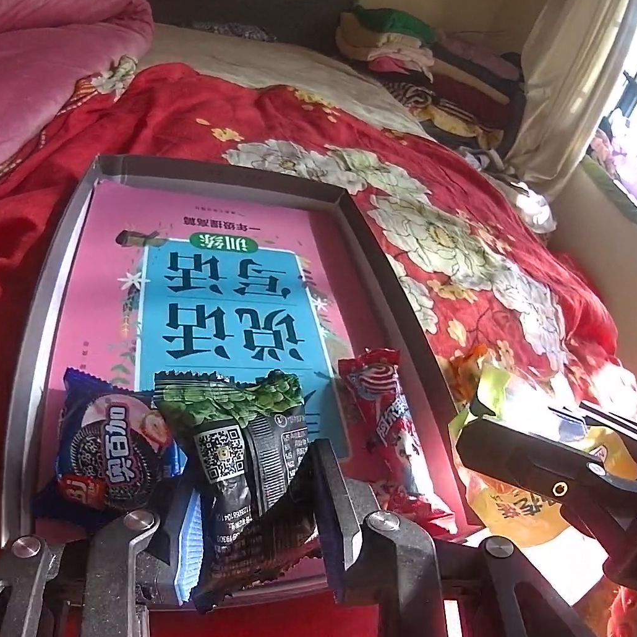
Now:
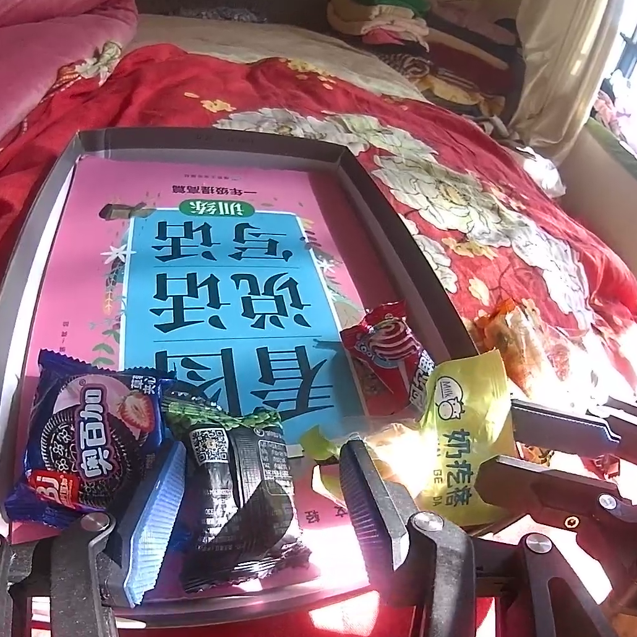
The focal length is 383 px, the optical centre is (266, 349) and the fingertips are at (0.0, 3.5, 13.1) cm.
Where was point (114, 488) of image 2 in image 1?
[135, 493]
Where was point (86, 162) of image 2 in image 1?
[104, 187]
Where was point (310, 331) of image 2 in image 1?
[303, 364]
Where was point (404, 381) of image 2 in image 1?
[376, 414]
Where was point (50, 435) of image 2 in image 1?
[79, 444]
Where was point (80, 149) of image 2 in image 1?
[98, 173]
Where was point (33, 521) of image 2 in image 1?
[59, 521]
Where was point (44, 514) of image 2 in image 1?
[70, 514]
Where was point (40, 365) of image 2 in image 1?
[66, 382]
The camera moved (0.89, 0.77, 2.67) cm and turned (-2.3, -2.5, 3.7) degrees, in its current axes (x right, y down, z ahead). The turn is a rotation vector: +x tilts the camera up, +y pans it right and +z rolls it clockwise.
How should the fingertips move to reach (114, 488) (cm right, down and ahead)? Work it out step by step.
In image 1: (135, 493)
Lens distortion: too large to triangulate
Depth by eye ≈ 11.3 cm
Right of the camera ≈ -5.0 cm
Down from the camera ≈ 4.6 cm
From the fingertips = (right, down, depth) − fingertips = (-5.0, 4.6, 11.3) − (0.0, 3.5, 13.1) = (-5.0, 1.1, -1.8) cm
Between the fingers? maybe
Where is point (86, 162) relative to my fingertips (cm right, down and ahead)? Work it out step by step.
In image 1: (104, 187)
Lens distortion: too large to triangulate
Depth by eye ≈ 24.0 cm
Right of the camera ≈ -13.5 cm
Down from the camera ≈ -14.1 cm
From the fingertips = (right, down, depth) − fingertips = (-13.5, -14.1, 24.0) − (0.0, 3.5, 13.1) = (-13.5, -17.6, 10.9) cm
Between the fingers? no
